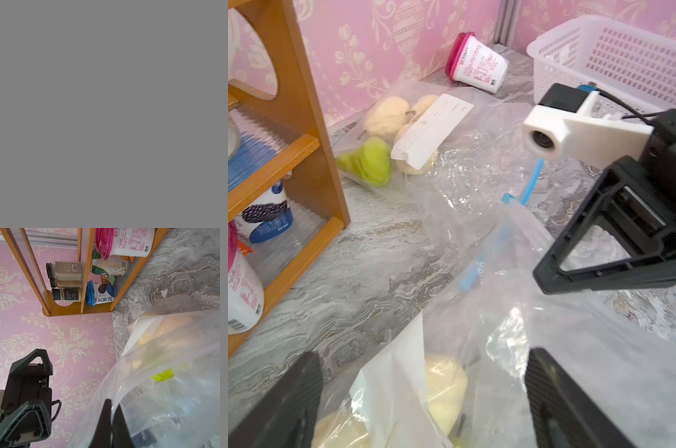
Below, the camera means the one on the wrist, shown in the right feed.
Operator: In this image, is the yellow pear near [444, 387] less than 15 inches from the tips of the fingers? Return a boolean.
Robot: true
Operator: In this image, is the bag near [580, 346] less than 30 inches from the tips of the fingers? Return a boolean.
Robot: true
